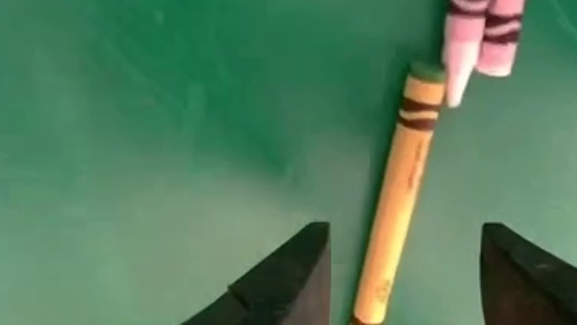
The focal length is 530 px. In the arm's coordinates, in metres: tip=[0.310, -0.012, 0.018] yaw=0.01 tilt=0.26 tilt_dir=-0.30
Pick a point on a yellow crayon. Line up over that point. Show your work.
Yellow crayon: at (394, 206)
Where the gripper would land: (388, 209)
Error right in the picture ≈ 0.002 m
Error up in the picture ≈ 0.001 m
Picture right, in the arm's axes = (cos(yaw), sin(yaw)) = (cos(0.01), sin(0.01)) = (1.000, 0.010)
Picture up, in the arm's axes = (-sin(yaw), cos(yaw)) = (-0.010, 1.000)
Move = error right · picture right + error up · picture up = 0.002 · (1.000, 0.010) + 0.001 · (-0.010, 1.000) = (0.002, 0.001) m
Goal = tip + move = (0.310, -0.012) + (0.002, 0.001) = (0.312, -0.011) m
Length of the move = √(0.002² + 0.001²) = 0.002 m
Lined up before moving (within 0.02 m)? 0.002 < 0.02, so yes
